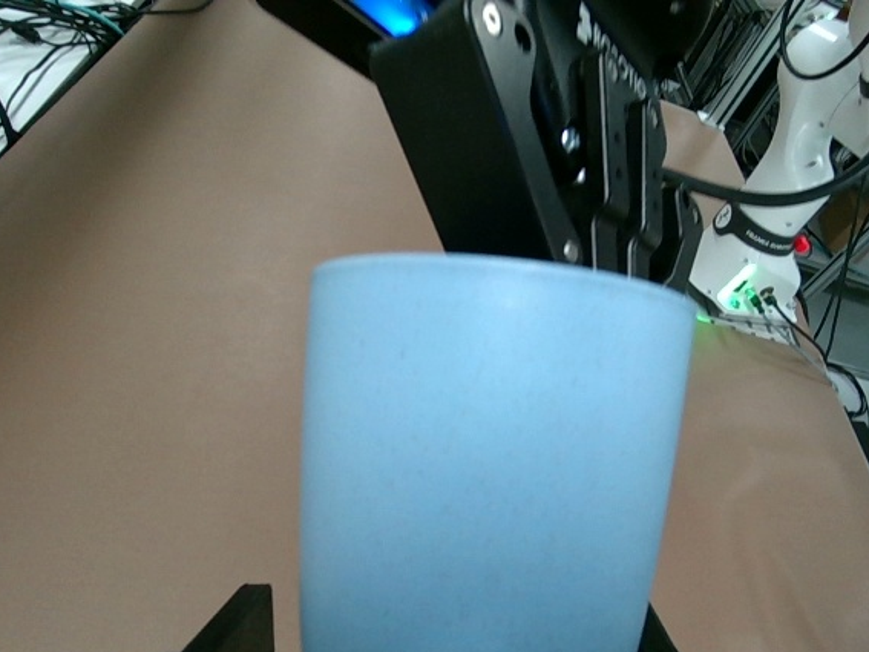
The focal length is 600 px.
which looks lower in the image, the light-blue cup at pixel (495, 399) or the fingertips the fingertips
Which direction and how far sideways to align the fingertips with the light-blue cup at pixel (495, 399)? right: 13mm
